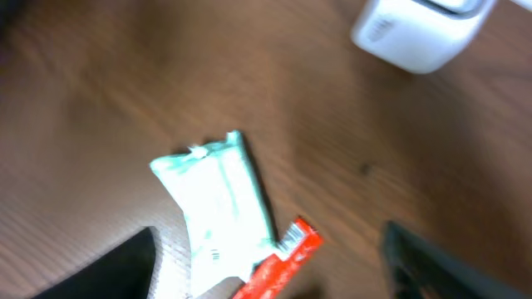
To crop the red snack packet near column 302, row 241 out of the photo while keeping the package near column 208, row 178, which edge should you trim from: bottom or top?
Bottom

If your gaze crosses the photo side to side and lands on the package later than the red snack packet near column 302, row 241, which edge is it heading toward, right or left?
Left

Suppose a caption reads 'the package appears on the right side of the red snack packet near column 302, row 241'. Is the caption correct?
No

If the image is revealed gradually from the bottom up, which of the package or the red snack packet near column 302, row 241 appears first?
The red snack packet

